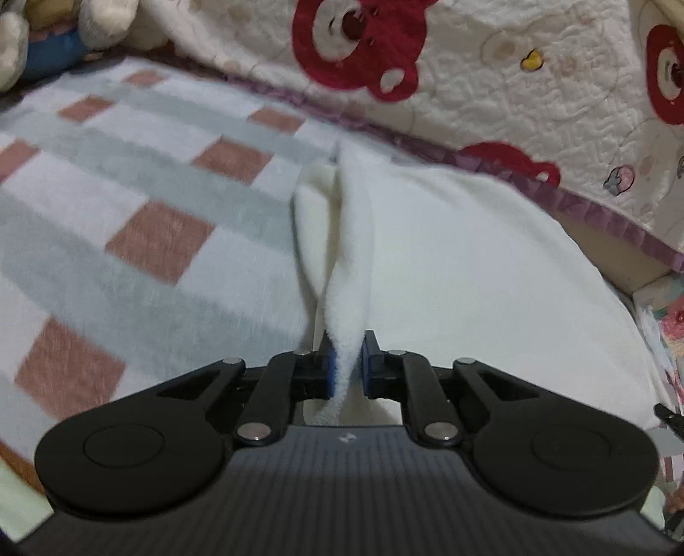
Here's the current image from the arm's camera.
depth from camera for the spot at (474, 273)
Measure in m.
0.249 metres.
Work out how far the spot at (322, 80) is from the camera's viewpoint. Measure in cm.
44.1 centimetres or so.
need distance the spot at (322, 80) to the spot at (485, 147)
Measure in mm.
approx 279 millimetres
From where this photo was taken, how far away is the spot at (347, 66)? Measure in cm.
Around 41.9 centimetres.
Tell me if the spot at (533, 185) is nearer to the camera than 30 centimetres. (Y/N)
N
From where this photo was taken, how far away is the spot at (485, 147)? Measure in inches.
18.0 inches or so.
